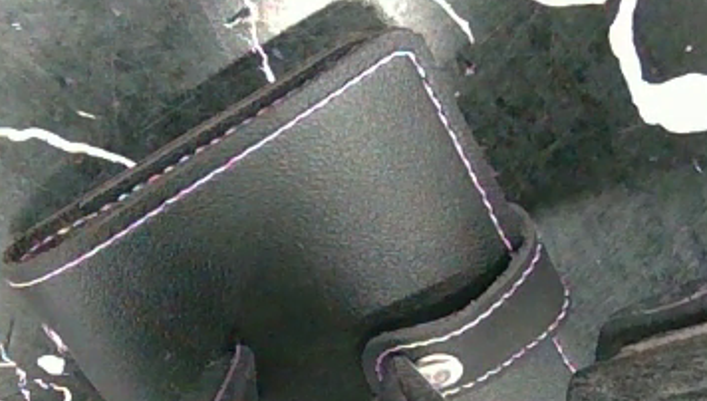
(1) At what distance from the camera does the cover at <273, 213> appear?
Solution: Around 138 millimeters.
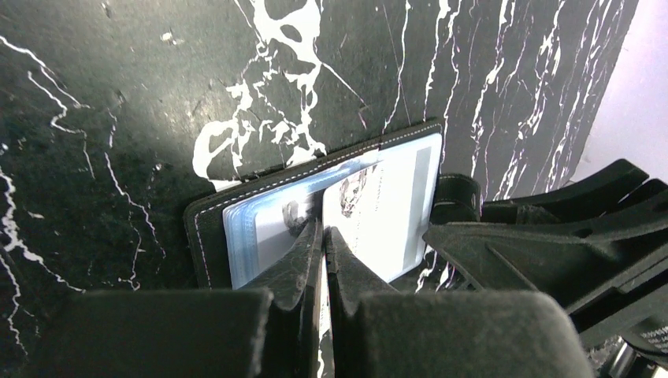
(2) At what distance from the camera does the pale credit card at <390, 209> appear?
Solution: Around 187 millimeters.
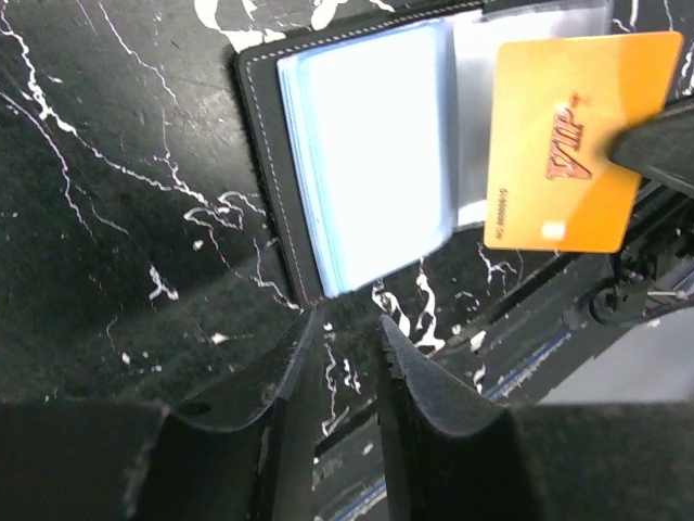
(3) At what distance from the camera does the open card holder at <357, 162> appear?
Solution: Around 176 millimeters.
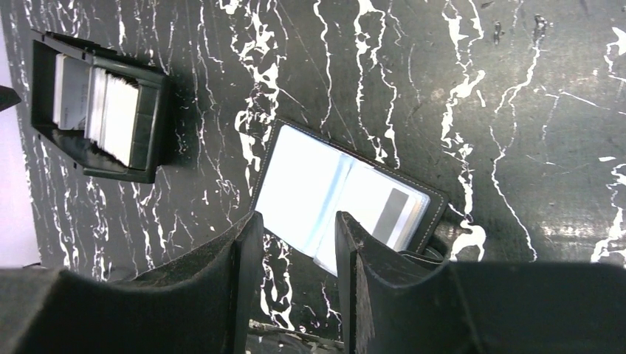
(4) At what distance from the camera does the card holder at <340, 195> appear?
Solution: Around 254 millimeters.
